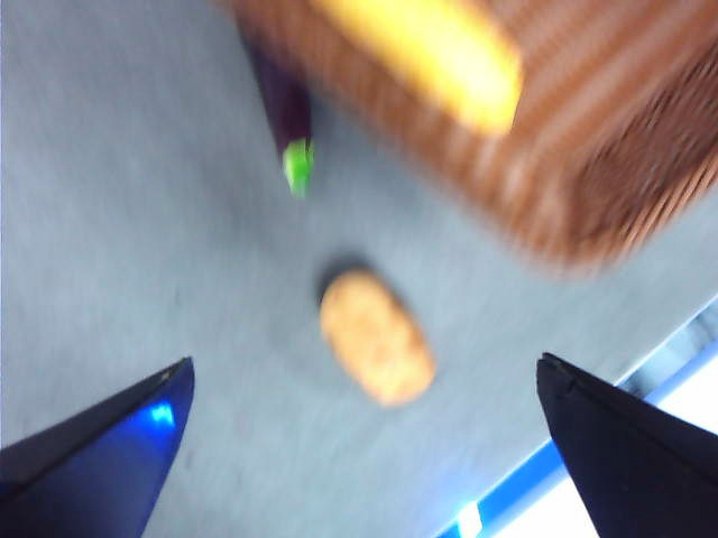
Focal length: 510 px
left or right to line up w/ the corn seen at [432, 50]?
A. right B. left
A.
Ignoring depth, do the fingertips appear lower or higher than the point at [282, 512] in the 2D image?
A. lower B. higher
B.
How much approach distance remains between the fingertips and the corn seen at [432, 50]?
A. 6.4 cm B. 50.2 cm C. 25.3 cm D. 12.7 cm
D.
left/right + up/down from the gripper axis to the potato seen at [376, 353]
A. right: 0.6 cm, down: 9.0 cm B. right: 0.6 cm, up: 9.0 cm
A.
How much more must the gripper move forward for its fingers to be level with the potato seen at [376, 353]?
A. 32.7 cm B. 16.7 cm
B.
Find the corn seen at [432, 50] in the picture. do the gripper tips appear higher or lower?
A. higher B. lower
B.
